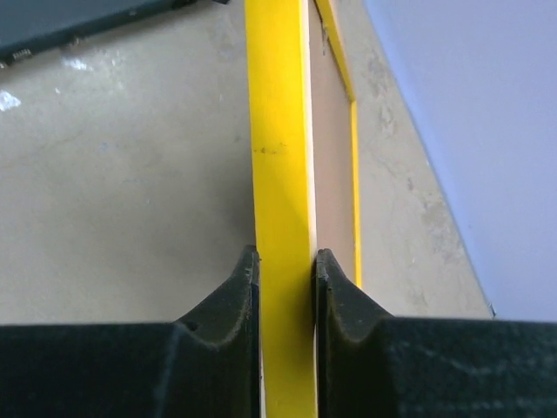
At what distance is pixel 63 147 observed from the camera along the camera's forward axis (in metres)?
0.375

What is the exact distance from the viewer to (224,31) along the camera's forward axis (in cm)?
47.7

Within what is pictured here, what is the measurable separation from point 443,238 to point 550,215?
0.591ft

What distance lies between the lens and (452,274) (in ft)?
2.377

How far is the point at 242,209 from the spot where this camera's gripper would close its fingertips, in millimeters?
331

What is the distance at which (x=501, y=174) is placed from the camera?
0.642 meters

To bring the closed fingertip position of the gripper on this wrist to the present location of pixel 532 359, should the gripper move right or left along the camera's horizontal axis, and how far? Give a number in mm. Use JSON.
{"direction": "right", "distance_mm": 17}

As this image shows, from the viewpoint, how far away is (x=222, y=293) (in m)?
0.096

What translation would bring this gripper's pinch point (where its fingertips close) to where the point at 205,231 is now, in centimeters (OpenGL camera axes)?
(-9.0, -0.8, -29.8)

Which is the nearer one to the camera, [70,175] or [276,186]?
[276,186]

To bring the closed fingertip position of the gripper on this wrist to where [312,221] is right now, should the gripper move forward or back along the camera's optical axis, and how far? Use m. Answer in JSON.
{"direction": "back", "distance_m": 0.020}

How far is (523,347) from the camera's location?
3.2cm

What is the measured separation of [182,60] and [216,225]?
0.641ft

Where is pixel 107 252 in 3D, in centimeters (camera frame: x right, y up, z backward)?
(-17.2, -4.4, -38.7)

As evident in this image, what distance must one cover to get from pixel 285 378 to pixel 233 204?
0.353 m

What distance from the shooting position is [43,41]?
0.345m

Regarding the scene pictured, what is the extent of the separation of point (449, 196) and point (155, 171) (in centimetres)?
57.0

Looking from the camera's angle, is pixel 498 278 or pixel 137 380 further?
pixel 498 278

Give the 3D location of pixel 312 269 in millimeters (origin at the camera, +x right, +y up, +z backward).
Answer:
(12, -21, -129)

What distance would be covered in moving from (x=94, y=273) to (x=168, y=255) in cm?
7.5

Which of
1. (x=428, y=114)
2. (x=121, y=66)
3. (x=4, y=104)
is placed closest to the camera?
(x=4, y=104)

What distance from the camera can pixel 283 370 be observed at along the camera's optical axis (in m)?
0.126

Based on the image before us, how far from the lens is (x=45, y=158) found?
1.204 ft

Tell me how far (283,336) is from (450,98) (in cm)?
62.8

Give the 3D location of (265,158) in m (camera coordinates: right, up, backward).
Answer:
(-0.004, 0.017, -0.130)

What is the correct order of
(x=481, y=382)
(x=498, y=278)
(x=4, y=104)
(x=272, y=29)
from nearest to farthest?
(x=481, y=382) < (x=272, y=29) < (x=4, y=104) < (x=498, y=278)

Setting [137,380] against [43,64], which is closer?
[137,380]
